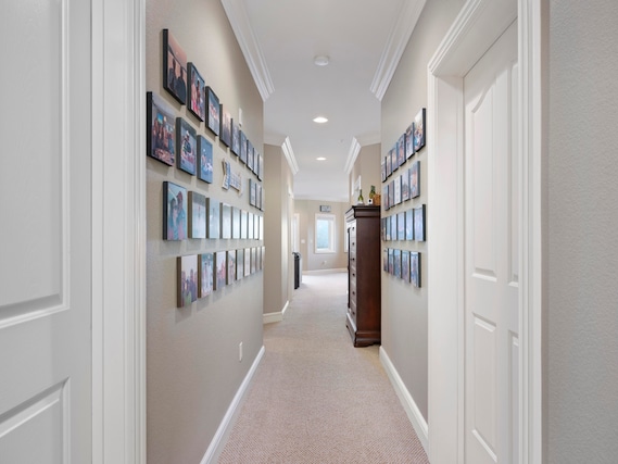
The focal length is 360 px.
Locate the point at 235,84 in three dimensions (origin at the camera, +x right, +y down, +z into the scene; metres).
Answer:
(-0.49, -0.99, 2.40)

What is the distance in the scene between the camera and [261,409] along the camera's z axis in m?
2.49

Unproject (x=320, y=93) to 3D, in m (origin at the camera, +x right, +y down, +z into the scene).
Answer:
(0.13, -1.45, 3.74)

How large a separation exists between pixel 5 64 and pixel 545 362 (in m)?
1.33

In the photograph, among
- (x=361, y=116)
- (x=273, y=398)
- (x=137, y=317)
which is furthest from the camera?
(x=361, y=116)

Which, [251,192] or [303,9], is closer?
[303,9]

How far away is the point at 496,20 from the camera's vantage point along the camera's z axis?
133 cm

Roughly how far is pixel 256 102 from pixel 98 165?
2434 mm

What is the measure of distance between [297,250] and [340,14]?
9586 millimetres

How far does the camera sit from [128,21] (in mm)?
1029

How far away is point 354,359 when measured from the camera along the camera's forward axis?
3570mm

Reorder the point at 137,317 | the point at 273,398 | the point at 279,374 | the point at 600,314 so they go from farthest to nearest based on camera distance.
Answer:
1. the point at 279,374
2. the point at 273,398
3. the point at 137,317
4. the point at 600,314

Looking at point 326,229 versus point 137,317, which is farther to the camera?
point 326,229

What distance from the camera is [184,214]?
56.0 inches

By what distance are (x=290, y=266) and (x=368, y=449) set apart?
5.01m

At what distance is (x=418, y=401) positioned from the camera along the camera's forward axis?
85.4 inches

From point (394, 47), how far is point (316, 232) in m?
10.2

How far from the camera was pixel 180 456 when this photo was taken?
1.43 metres

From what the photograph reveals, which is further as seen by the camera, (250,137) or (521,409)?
(250,137)

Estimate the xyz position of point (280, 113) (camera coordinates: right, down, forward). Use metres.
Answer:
(-0.34, -1.45, 4.36)

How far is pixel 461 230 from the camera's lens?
68.1 inches

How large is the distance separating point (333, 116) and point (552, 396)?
411 centimetres

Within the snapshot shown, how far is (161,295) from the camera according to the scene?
4.15 feet
